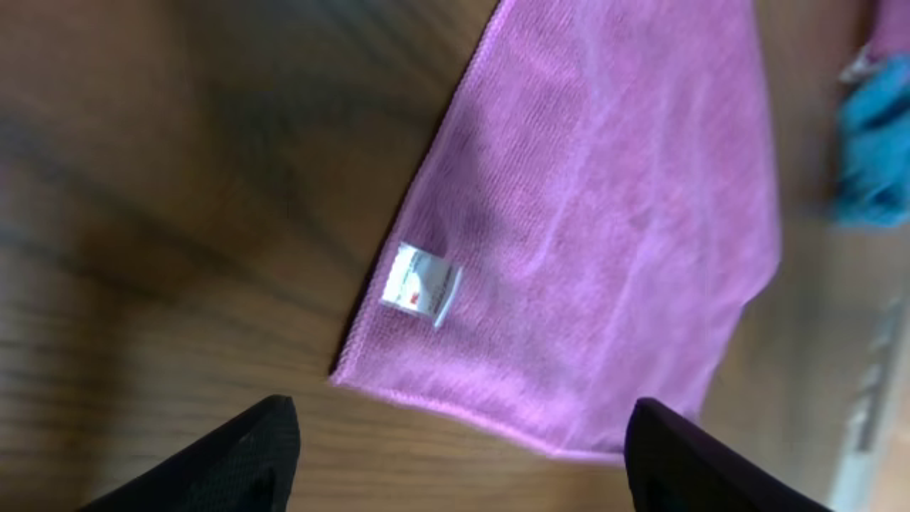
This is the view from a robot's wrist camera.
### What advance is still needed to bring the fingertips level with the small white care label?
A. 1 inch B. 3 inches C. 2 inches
B. 3 inches

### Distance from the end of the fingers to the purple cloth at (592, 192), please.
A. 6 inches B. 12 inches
A. 6 inches

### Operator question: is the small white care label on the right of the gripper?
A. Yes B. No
B. No

